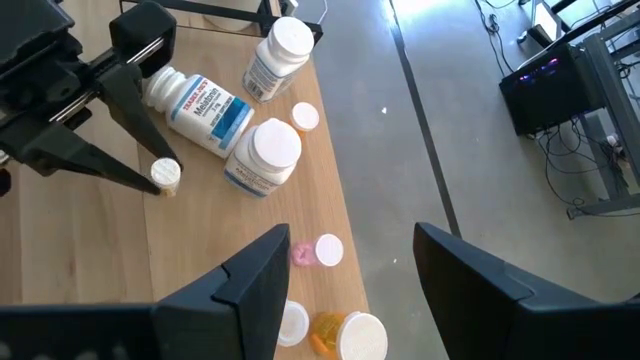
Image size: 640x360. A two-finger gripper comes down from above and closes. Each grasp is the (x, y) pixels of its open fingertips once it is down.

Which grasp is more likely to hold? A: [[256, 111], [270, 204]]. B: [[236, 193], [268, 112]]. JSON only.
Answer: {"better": "B", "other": "blocked"}

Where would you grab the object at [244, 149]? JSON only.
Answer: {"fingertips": [[243, 199], [277, 113]]}

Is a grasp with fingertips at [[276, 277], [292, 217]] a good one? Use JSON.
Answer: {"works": false, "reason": "slips"}

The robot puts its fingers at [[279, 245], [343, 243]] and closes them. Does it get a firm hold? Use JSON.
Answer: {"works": true}

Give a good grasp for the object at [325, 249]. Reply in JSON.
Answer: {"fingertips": [[308, 227], [317, 279]]}

